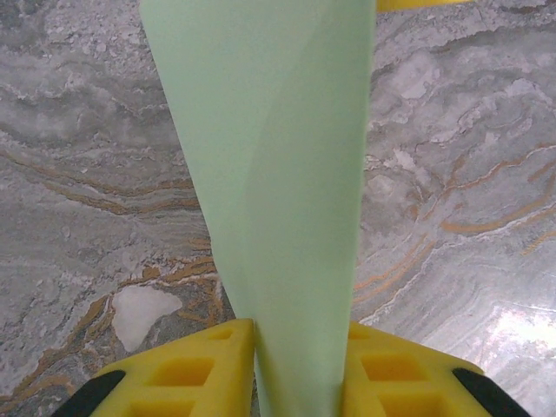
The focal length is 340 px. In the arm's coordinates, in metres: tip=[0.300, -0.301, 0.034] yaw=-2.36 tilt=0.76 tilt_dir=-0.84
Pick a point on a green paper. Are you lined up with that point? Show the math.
Green paper: at (265, 77)
Going straight down, the gripper lands at: (287, 337)
Gap right in the image ≈ -0.007 m
Gap up in the image ≈ 0.061 m
Image right, in the arm's axes = (cos(yaw), sin(yaw)) = (cos(-2.36), sin(-2.36)) = (-0.710, -0.704)
Image up, in the arm's axes = (-sin(yaw), cos(yaw)) = (0.704, -0.710)
Move = gap right × image right + gap up × image up = -0.007 × (-0.710, -0.704) + 0.061 × (0.704, -0.710) = (0.048, -0.038) m
Goal = tip + move = (0.300, -0.301) + (0.048, -0.038) = (0.348, -0.339) m
Distance to move = √(0.048² + (-0.038)²) = 0.061 m
Lined up (within 0.02 m)? 0.061 ≥ 0.02, so no
